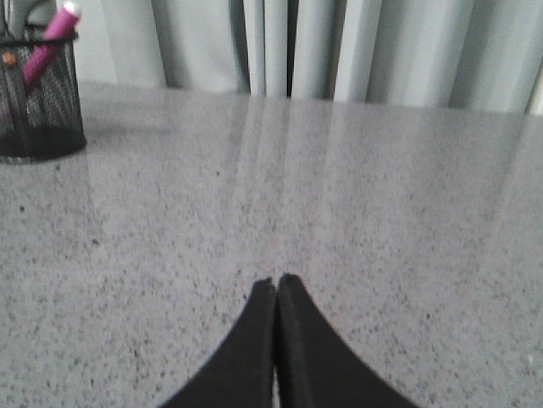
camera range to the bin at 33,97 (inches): 13.6
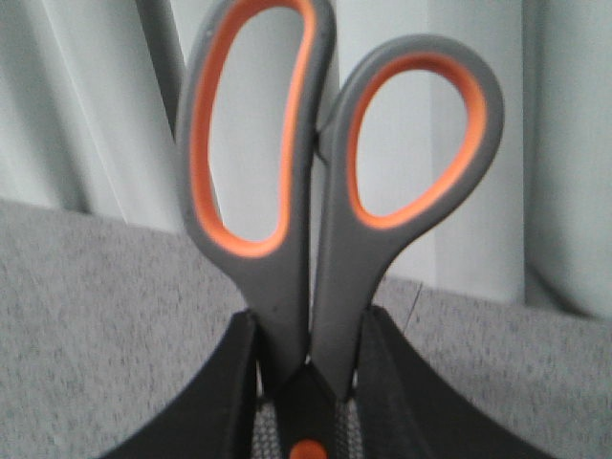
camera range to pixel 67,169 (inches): 19.8
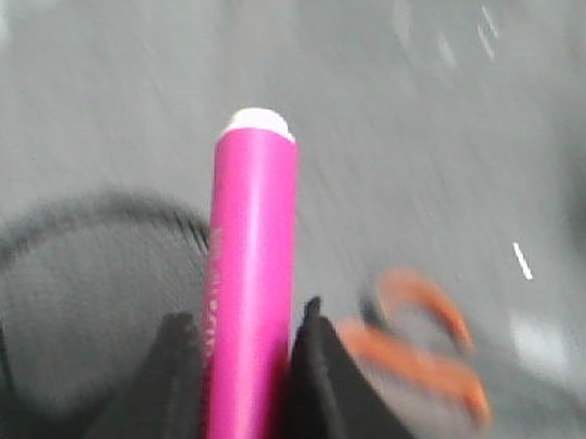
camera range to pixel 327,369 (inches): 3.8
